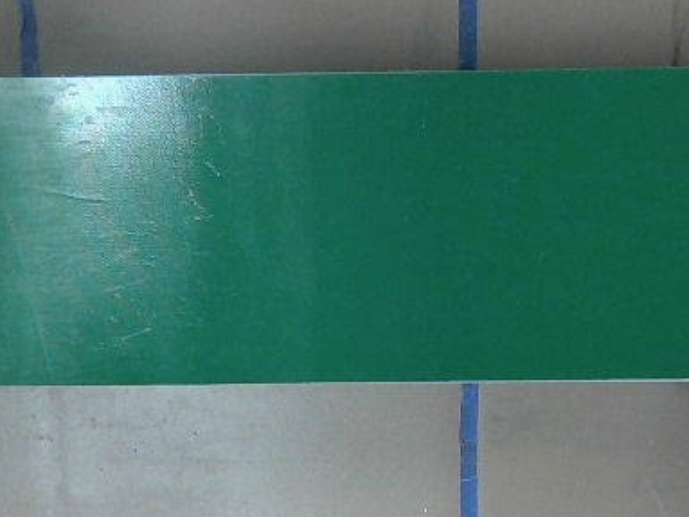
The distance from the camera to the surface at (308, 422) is 487 mm.
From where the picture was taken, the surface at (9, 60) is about 491 mm away.
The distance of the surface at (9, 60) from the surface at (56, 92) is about 94 mm.
